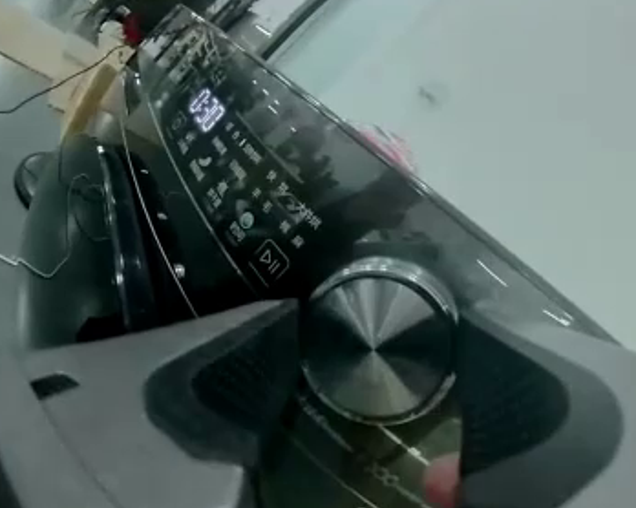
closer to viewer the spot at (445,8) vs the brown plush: Not in view
line length the spot at (516,117) to the spot at (212,33): 89.1 cm
the dial camera distance: 9.5 cm
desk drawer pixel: Desk drawer not found
